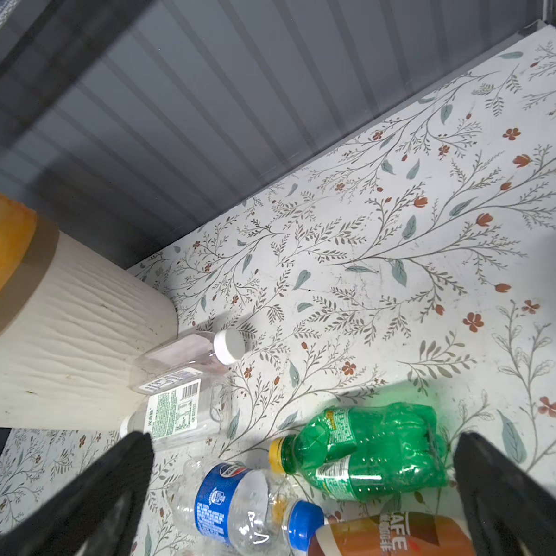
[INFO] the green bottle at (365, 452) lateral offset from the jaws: 4.5 centimetres right
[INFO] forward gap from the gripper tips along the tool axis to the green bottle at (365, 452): 9.8 centimetres
